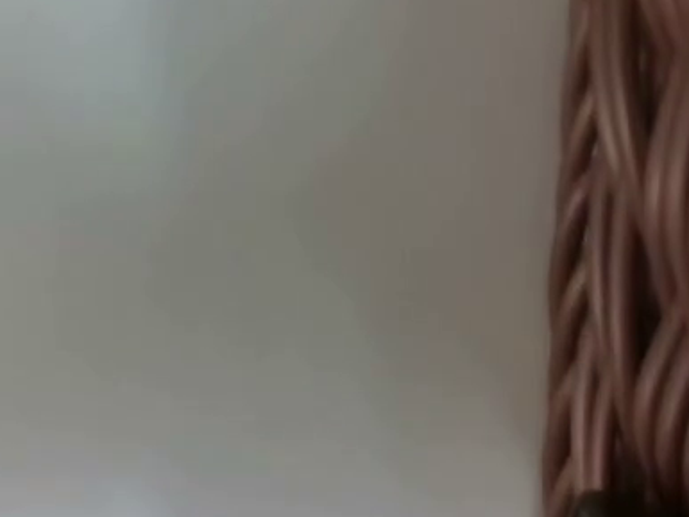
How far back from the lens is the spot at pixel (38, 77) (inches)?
approximately 4.5 inches

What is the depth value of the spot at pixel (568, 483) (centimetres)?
approximately 14.4 centimetres

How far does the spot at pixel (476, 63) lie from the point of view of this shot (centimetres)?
approximately 13.5 centimetres

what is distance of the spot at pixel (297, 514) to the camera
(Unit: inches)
approximately 5.4 inches

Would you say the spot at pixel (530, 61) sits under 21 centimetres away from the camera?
yes

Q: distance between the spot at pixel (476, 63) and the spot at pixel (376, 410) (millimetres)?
approximately 45 millimetres

